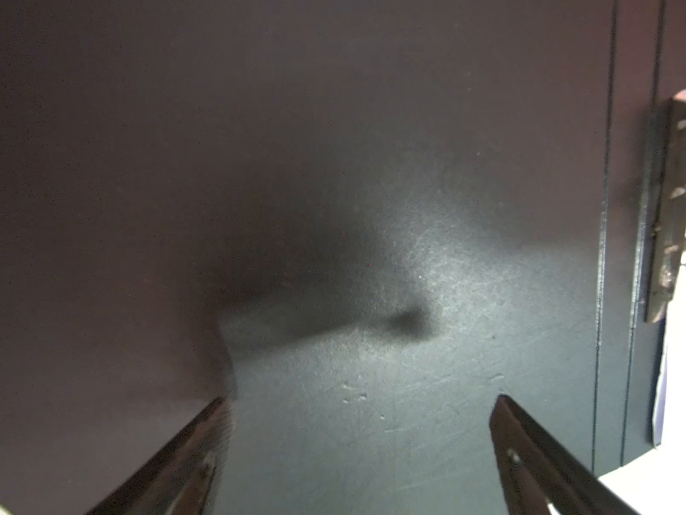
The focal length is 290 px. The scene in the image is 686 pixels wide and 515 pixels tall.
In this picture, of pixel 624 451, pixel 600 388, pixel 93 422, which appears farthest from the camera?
pixel 624 451

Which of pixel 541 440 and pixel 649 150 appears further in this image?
pixel 649 150

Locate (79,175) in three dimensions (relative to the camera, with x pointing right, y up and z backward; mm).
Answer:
(-65, 19, -74)

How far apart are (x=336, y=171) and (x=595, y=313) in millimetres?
133

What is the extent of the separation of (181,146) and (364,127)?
49mm

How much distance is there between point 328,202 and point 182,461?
7.2cm

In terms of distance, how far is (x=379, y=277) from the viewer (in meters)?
0.099

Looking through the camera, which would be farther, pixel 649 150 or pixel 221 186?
pixel 649 150

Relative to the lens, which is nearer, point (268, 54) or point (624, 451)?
point (268, 54)

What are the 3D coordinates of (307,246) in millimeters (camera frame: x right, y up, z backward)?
(-11, 3, -91)

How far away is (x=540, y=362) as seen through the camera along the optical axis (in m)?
0.129

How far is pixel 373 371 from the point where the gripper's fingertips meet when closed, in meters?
0.021

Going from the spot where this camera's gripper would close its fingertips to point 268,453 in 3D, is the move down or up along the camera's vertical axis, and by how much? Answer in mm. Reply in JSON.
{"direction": "down", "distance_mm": 22}

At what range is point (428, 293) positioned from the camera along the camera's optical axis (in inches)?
4.14

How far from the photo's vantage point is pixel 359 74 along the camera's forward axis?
7.8 cm

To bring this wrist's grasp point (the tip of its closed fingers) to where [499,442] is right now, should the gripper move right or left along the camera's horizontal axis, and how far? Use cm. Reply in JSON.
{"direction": "right", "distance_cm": 4.5}

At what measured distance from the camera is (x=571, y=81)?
0.089 meters

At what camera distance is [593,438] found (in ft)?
0.520

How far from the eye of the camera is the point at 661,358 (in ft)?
0.481

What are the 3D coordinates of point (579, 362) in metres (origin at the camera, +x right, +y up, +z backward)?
(0.116, -0.048, -0.135)

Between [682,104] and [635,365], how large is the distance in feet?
0.393

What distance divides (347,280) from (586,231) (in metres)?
0.098

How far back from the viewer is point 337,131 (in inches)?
3.22

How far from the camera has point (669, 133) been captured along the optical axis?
0.102 meters

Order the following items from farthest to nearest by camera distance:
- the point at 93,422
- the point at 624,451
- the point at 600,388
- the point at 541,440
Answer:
the point at 624,451 → the point at 600,388 → the point at 93,422 → the point at 541,440

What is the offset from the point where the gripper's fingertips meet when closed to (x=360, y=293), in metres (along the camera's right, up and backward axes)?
(0.002, 0.038, -0.005)

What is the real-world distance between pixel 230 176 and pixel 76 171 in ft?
0.115
